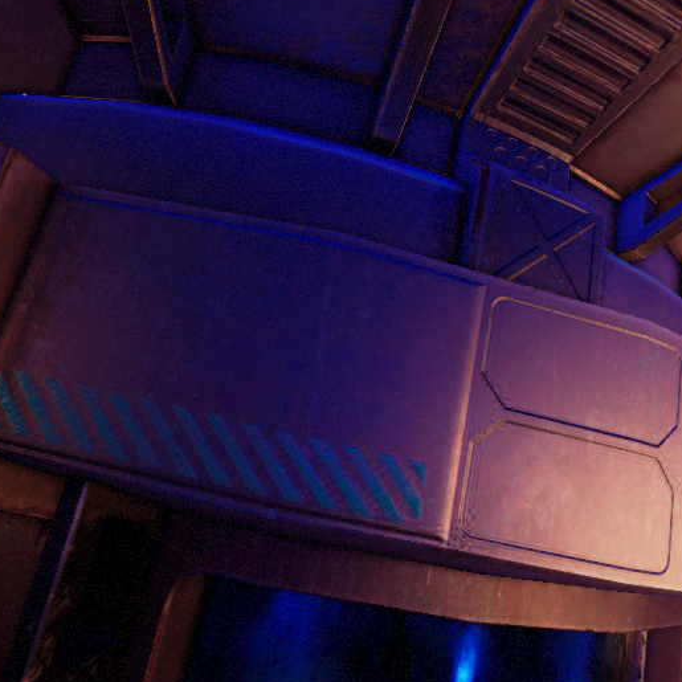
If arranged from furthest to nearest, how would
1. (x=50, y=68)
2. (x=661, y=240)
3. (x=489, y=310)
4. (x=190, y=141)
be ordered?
1. (x=661, y=240)
2. (x=50, y=68)
3. (x=190, y=141)
4. (x=489, y=310)

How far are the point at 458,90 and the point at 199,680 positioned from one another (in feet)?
7.50

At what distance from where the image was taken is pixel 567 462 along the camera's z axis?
3.26ft

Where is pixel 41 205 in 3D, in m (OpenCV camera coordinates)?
(-0.74, -0.33, 1.06)

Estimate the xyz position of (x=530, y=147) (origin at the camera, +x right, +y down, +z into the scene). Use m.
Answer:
(0.66, -0.67, 1.52)

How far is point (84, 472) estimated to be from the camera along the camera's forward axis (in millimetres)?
913

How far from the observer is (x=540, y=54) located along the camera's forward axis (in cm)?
130

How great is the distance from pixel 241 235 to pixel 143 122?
558mm

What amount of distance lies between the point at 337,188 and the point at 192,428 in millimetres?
766

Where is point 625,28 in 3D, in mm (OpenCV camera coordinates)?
(796, -868, 1224)

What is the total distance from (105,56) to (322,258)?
4.23ft

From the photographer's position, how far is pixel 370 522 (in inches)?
35.2

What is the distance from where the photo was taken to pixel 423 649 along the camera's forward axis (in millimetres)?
1532

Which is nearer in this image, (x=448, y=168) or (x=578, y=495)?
(x=578, y=495)

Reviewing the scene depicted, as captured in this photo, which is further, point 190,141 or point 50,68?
point 50,68

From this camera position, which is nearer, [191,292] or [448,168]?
[191,292]

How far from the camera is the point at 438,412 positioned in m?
0.97

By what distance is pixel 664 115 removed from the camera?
150 cm

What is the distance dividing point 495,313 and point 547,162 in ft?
2.69

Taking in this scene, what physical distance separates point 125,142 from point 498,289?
1121 millimetres

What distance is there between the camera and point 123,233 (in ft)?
3.43

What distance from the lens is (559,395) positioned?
1.03 m

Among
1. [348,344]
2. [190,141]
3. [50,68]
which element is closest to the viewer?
[348,344]
